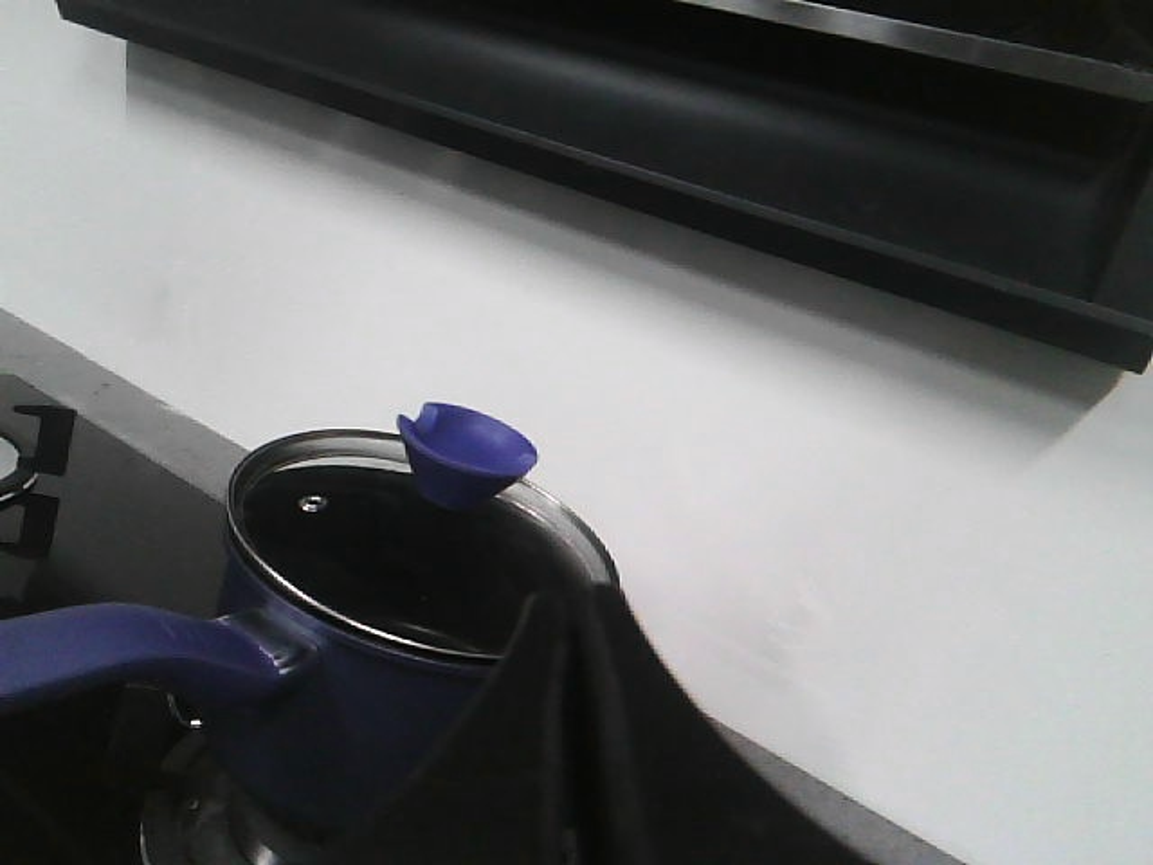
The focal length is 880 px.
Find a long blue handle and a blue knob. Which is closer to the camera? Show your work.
Long blue handle: at (128, 653), depth ≈ 24.7 cm
Blue knob: at (465, 451), depth ≈ 39.1 cm
Compare the depths: 24.7 < 39.1
Answer: long blue handle
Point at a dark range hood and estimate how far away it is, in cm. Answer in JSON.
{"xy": [721, 145], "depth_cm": 52.9}
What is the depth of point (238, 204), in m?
0.762
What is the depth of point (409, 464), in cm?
41.9
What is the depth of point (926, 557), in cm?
54.1
